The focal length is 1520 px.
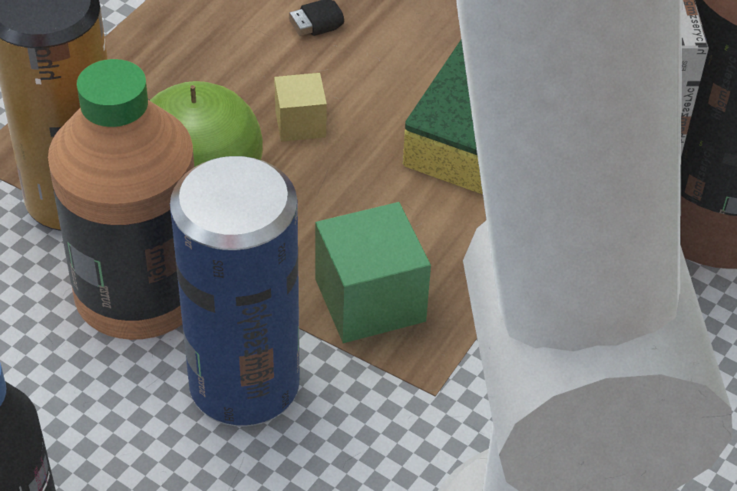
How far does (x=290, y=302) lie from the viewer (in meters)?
0.667

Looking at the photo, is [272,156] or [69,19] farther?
[272,156]

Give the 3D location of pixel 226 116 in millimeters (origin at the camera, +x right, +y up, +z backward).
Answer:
(-72, 66, -771)

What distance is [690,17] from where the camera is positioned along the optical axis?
655 mm

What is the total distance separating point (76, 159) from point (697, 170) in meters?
0.302

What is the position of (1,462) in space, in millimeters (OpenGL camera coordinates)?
(-144, -85, -595)

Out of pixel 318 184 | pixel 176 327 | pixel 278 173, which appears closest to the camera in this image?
pixel 278 173

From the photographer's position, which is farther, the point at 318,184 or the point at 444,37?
the point at 444,37

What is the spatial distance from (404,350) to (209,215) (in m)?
0.162

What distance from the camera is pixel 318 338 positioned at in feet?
2.473

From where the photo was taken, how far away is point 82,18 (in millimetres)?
704

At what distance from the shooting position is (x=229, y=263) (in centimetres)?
62.6

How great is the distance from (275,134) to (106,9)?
0.493 feet

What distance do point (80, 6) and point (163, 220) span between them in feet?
0.358

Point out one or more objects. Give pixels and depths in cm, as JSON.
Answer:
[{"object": "can", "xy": [239, 288], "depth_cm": 63.8}, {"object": "bottle", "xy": [120, 202], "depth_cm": 67.6}]

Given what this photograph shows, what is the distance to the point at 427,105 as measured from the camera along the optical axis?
817 mm

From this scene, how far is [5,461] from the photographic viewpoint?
1.956 feet

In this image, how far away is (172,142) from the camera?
27.06 inches
